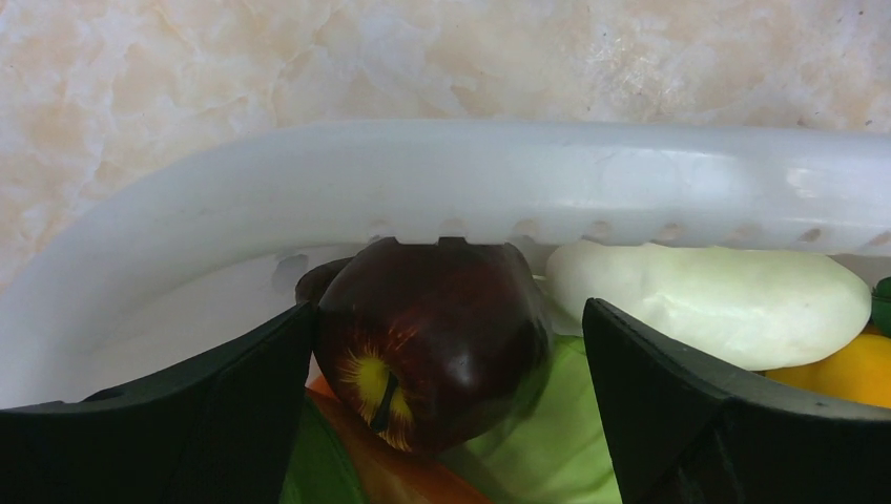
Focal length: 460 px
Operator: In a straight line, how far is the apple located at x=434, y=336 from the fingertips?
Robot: 2.9 centimeters
